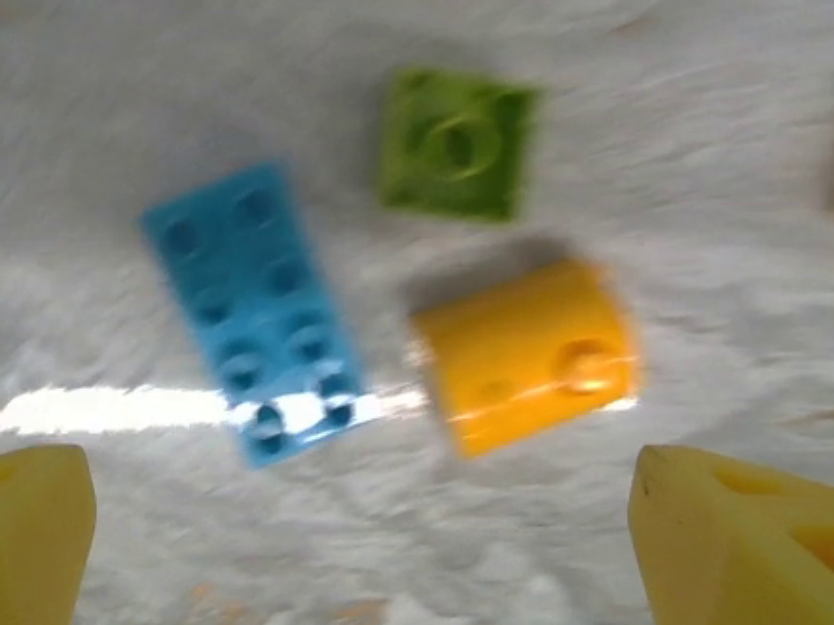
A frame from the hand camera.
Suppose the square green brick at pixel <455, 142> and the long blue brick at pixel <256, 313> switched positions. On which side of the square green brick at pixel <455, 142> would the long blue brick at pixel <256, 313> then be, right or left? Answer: Right.
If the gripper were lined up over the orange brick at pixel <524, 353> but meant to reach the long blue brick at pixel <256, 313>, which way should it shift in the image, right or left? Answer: Left.
